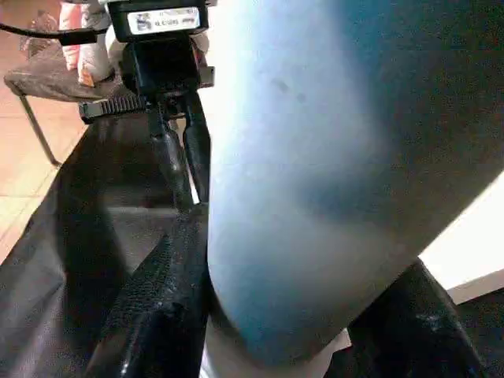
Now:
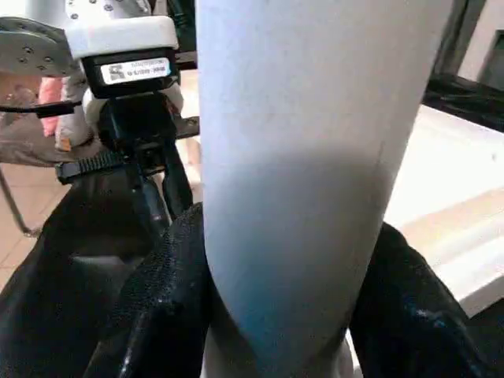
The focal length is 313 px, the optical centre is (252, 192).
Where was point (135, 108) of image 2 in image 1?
[152, 51]
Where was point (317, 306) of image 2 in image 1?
[309, 317]
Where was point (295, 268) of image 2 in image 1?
[290, 285]
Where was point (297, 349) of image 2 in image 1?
[285, 347]
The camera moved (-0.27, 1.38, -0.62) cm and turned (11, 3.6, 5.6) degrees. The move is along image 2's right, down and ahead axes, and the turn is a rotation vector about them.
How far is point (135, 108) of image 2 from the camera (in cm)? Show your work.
In image 1: (152, 51)
Lens distortion: small
Corrected for the turn = (152, 51) rotated by (-11, -3.6, -5.6) degrees = (127, 127)
Parallax in y = 127 − 108 = 19 px
Pixels from centre = 127 − 192 = -65 px
Depth = (focal length × move down − pixels from centre × move ahead) / parallax = (313 × 1.38 − (-65) × (-0.62)) / 19 = (431.94 − 40.3) / 19 = 391.64 / 19 = 20.6 cm
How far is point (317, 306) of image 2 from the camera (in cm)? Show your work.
In image 1: (309, 317)
Lens distortion: small
Corrected for the turn = (309, 317) rotated by (-11, -3.6, -5.6) degrees = (310, 385)
Parallax in y = 385 − 306 = 79 px
Pixels from centre = 385 − 192 = 193 px
Depth = (focal length × move down − pixels from centre × move ahead) / parallax = (313 × 1.38 − 193 × (-0.62)) / 79 = (431.94 − (-119.66)) / 79 = 551.6 / 79 = 7.0 cm
